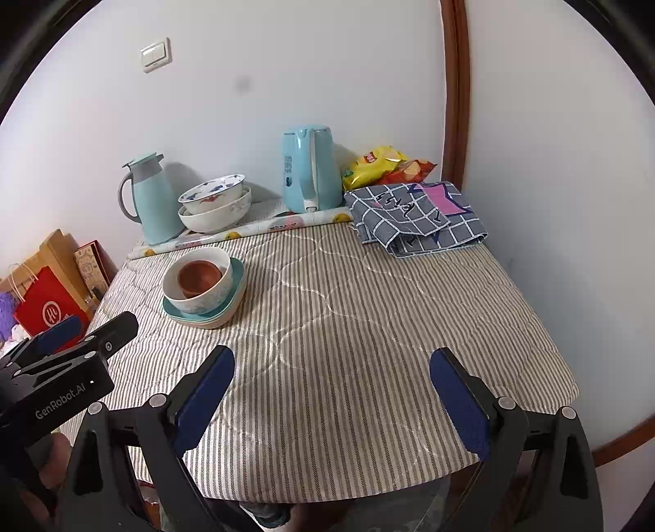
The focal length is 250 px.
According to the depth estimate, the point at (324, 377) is 29.5 cm from the camera.
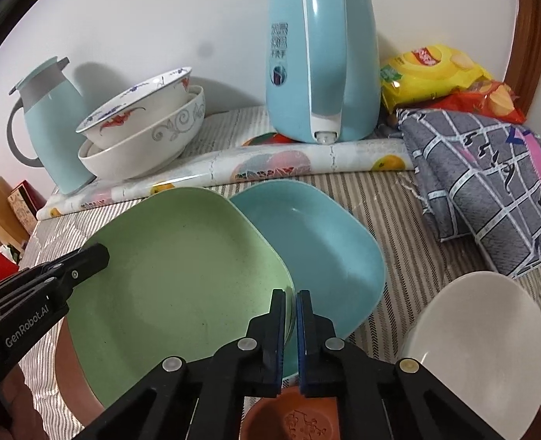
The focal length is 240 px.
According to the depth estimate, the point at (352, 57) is 18.5 cm from the camera.
